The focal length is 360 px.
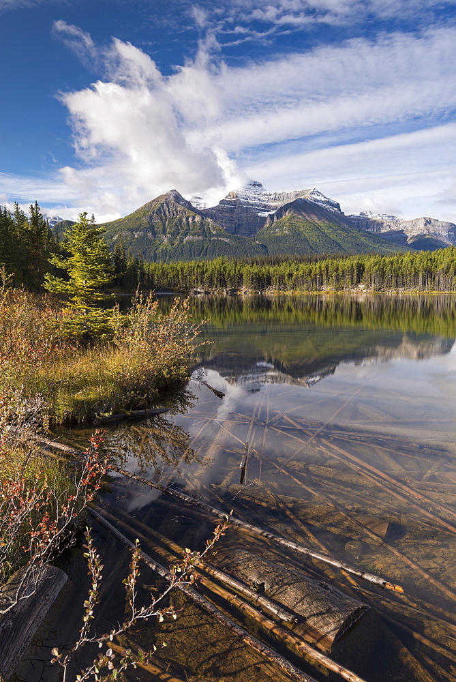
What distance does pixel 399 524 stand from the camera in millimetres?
7418

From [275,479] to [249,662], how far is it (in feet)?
15.8

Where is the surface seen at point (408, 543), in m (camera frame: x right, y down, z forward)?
(3.44, 3.86, 6.84)

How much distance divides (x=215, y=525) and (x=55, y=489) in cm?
307

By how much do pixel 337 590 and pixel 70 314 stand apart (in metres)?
21.1

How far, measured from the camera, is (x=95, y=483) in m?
9.02

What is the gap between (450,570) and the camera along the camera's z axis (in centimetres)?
616

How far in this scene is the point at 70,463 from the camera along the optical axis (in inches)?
362

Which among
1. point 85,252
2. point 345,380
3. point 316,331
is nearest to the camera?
point 345,380

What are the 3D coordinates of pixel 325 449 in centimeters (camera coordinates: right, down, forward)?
(297, 331, 1095)

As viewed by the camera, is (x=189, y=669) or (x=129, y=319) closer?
(x=189, y=669)

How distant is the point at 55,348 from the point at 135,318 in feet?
15.9

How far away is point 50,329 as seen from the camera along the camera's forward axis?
54.0 ft

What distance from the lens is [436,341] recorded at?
3350 centimetres

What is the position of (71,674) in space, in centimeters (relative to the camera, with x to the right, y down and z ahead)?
(-189, 404, 436)

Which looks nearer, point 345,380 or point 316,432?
point 316,432

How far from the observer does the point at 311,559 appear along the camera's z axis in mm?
6238

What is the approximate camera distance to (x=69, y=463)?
362 inches

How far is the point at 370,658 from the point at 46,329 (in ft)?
52.4

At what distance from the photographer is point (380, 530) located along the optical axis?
23.6 feet

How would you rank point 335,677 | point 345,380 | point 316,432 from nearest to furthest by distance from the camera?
1. point 335,677
2. point 316,432
3. point 345,380

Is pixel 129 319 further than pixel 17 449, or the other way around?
pixel 129 319

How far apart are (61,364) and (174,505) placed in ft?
31.3
